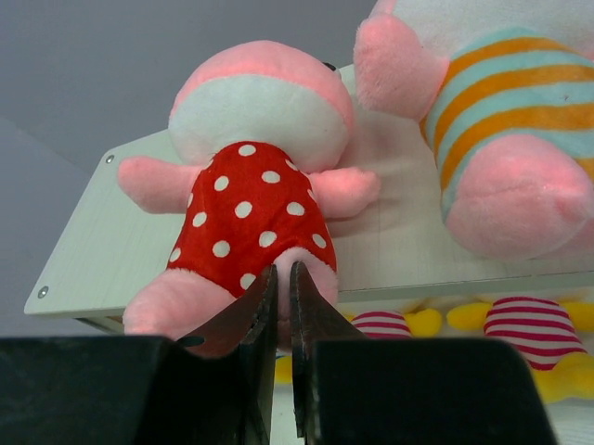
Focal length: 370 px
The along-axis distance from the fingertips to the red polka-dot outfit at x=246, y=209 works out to 0.028 m.
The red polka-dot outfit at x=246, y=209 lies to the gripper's left.
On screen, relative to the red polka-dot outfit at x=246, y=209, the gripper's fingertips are lower.
